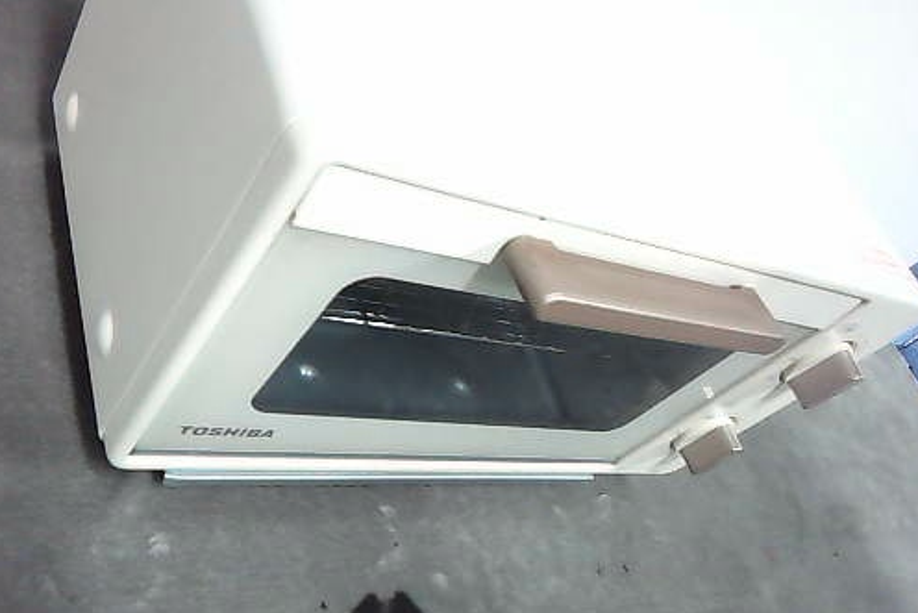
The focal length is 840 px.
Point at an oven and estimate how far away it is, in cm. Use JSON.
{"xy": [483, 208], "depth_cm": 24.8}
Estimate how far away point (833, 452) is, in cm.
74.6
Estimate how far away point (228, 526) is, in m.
0.379
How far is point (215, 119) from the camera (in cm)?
25.2
